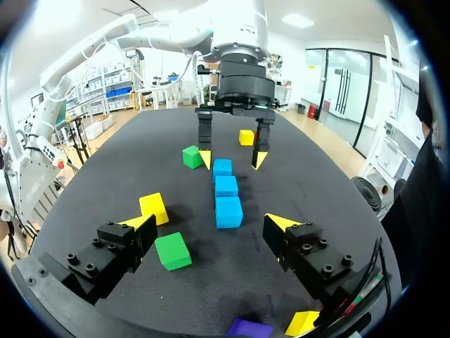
Sweeping across the picture rightward, which of the yellow cube @ (152, 205) or the blue cube @ (228, 209) gets touched first?
the yellow cube
Leave the leftmost of the two items and take the other. Which one gets taken, the yellow cube @ (152, 205) or the blue cube @ (228, 209)?
the blue cube
